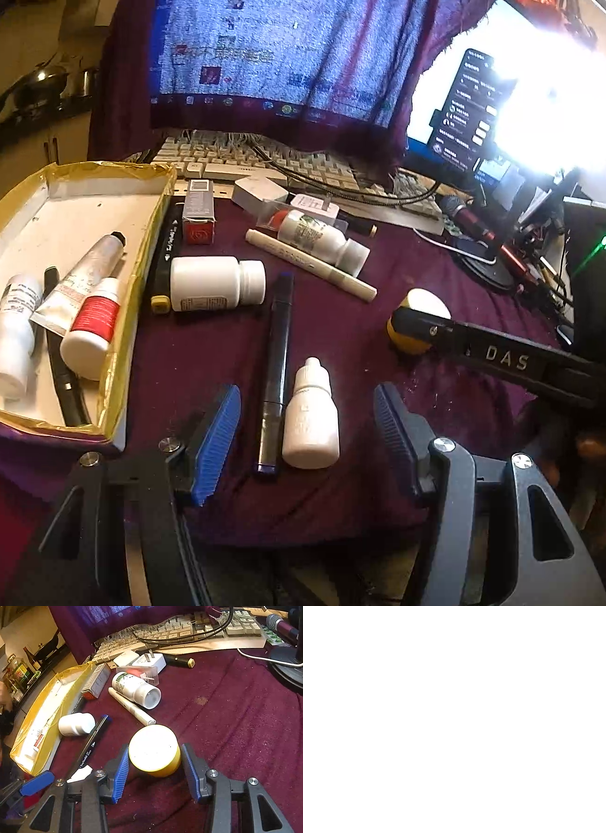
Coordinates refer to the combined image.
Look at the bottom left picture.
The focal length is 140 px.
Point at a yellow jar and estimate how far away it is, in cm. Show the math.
Location: (153, 747)
Edges: (130, 760), (178, 743)
Apparent span = √((178 − 130)² + (760 − 743)²) = 51 px
Real span ≈ 3.7 cm
Distance from the camera = focal length × real span ÷ apparent span = 140 × 3.7 ÷ 51 = 10.2 cm
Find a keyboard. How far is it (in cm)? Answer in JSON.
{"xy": [185, 627], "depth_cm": 25.4}
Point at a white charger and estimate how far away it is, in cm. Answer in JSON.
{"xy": [148, 661], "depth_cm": 21.3}
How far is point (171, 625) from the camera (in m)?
0.279
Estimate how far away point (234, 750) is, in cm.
10.6
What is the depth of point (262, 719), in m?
0.110
